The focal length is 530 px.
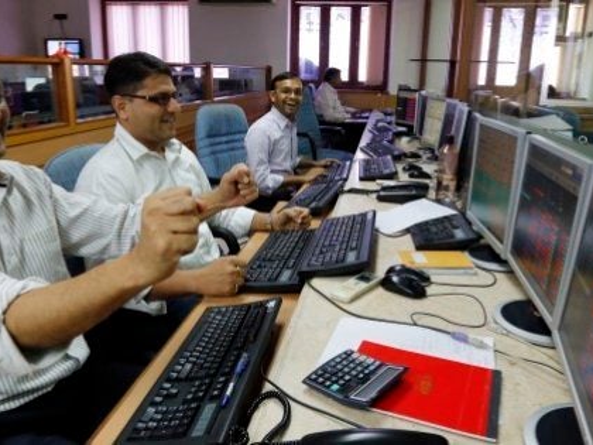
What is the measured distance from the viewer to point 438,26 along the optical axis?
7.34 metres

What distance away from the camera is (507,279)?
4.54ft

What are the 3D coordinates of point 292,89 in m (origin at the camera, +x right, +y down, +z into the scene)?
(-0.03, -0.87, 3.49)

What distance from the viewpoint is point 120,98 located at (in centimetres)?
182

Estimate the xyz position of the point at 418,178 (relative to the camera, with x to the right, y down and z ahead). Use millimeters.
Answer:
(621, -224, 2772)

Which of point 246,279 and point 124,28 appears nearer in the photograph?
point 246,279

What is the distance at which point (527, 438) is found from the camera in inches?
30.2

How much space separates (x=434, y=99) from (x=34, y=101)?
248 centimetres

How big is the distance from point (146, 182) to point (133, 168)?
0.07 m

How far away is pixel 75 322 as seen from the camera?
0.80 meters

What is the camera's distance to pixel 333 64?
7.97m

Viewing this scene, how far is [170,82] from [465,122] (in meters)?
1.18

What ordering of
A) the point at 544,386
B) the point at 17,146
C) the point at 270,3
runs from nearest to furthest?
the point at 544,386 → the point at 17,146 → the point at 270,3

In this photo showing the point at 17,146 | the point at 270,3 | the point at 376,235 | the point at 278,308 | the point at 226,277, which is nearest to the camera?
the point at 278,308

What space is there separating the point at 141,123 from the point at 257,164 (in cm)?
138

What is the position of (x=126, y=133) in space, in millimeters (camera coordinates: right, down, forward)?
(-577, -302, 1773)

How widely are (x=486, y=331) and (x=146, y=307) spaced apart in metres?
0.93

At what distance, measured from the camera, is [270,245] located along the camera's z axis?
161cm

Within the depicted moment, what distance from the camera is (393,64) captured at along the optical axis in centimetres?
766

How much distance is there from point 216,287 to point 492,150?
859 millimetres

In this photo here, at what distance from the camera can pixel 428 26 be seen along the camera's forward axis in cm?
738

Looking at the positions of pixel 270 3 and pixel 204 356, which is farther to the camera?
pixel 270 3

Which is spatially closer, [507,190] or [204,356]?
[204,356]
